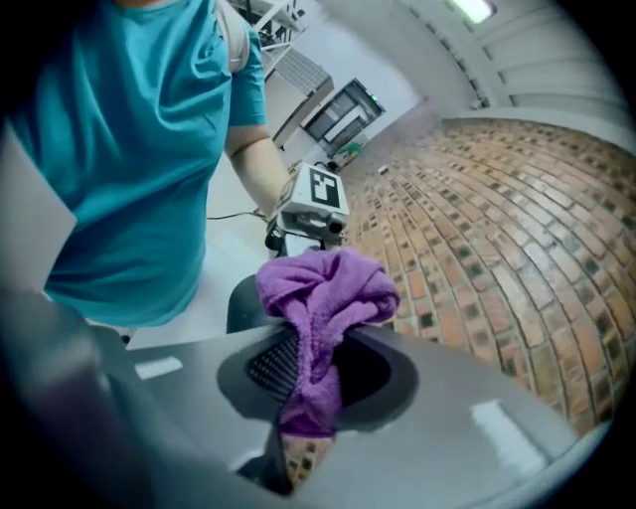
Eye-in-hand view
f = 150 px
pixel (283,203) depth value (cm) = 17.6
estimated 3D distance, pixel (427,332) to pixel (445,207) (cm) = 52.4
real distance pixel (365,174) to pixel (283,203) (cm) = 210.8
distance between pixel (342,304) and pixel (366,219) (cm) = 101.5
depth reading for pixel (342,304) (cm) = 9.3
